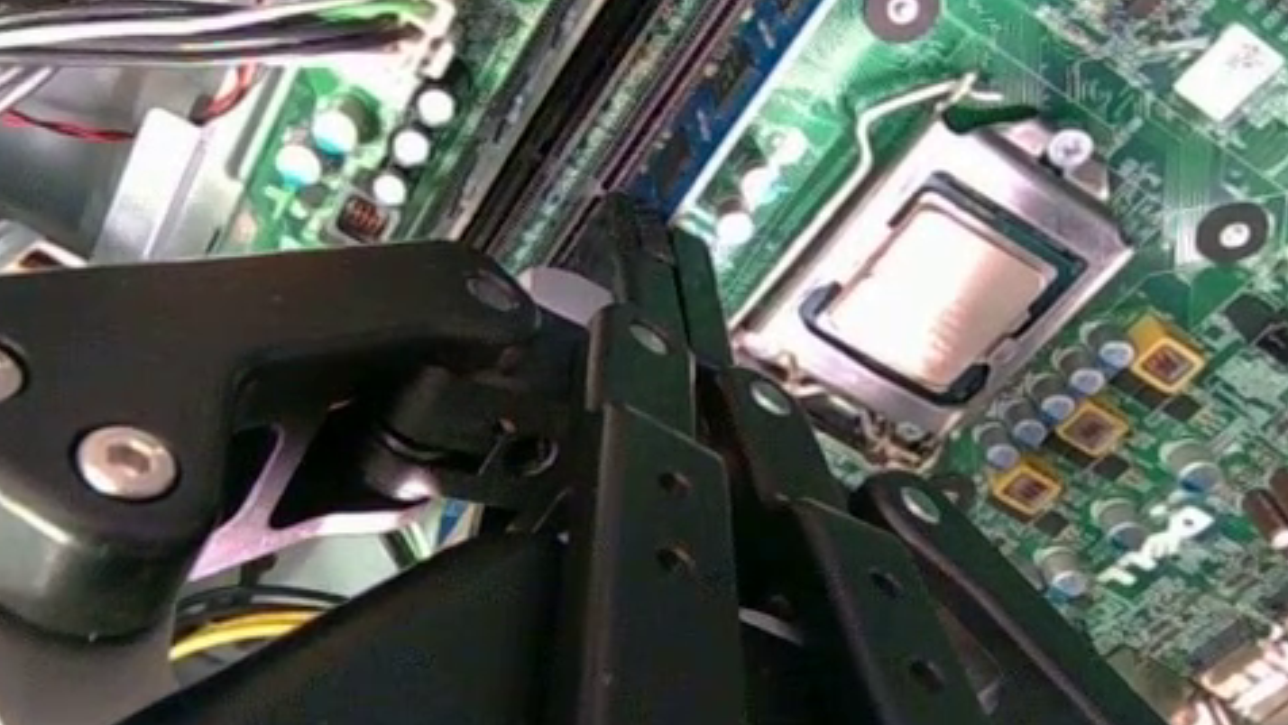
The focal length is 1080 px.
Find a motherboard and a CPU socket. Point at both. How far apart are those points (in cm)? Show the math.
Motherboard: pixel (1013, 52), depth ≈ 17.5 cm
CPU socket: pixel (940, 274), depth ≈ 19.2 cm
Gap across the image ≈ 3.6 cm
Depth gap = 19.2 - 17.5 = 1.7 cm
Total distance = √(gap across the image² + depth gap²) = √(3.6² + 1.7²) = 4.0 cm
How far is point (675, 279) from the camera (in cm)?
14.9
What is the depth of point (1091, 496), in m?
0.224
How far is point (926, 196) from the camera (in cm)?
18.5
